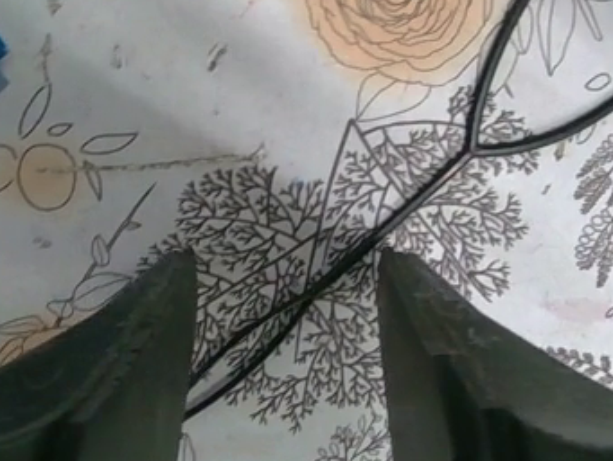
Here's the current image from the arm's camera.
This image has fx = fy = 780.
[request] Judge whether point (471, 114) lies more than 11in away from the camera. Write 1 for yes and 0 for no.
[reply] 0
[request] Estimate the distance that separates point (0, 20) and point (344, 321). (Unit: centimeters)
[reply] 8.8cm
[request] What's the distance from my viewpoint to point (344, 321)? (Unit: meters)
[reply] 0.160m
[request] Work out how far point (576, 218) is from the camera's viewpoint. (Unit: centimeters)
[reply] 16.2cm
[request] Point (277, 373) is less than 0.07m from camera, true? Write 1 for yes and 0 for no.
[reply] 0
